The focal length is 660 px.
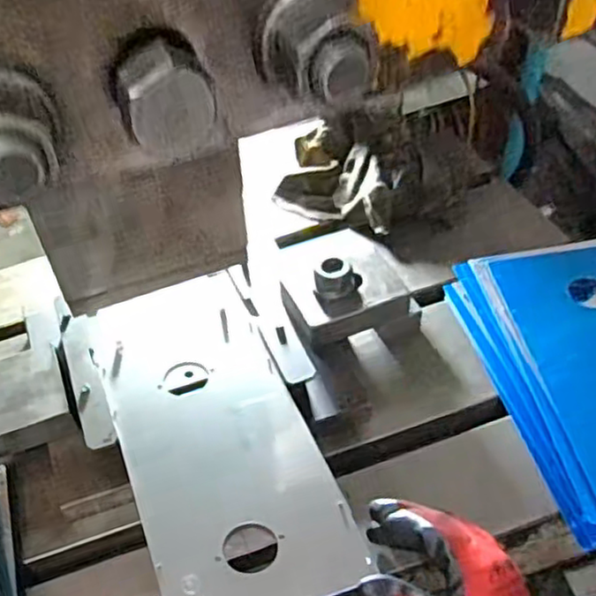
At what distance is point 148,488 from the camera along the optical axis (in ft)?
1.55

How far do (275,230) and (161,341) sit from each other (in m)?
0.25

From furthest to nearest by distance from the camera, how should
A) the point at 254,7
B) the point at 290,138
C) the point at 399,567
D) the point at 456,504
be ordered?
the point at 290,138 > the point at 456,504 > the point at 399,567 > the point at 254,7

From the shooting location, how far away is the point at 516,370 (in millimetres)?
591

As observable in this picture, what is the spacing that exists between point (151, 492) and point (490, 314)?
13.98 inches

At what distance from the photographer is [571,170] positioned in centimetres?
243.5

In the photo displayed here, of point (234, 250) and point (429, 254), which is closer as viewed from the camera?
point (234, 250)

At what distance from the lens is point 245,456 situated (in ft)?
1.64

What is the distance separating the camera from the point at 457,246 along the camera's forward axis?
0.76m

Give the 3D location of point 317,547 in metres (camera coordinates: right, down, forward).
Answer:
(0.013, 0.177, 0.439)

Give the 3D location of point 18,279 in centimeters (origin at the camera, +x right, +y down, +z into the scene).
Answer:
(-32.9, -1.6, 75.8)

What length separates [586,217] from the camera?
95.49 inches

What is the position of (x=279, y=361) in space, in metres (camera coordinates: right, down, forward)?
(-0.018, 0.060, 0.567)

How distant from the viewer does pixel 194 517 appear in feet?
1.50

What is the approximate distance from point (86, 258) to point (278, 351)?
181 mm

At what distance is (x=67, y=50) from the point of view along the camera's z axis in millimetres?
233

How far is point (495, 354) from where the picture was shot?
2.022 ft

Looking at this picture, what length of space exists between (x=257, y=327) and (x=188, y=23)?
37.6 centimetres

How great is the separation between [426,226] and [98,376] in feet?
1.31

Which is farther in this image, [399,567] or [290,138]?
[290,138]

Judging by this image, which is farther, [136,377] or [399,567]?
[136,377]

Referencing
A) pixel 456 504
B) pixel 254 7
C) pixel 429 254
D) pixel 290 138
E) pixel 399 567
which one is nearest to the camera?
pixel 254 7

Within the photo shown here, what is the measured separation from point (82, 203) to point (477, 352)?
372mm
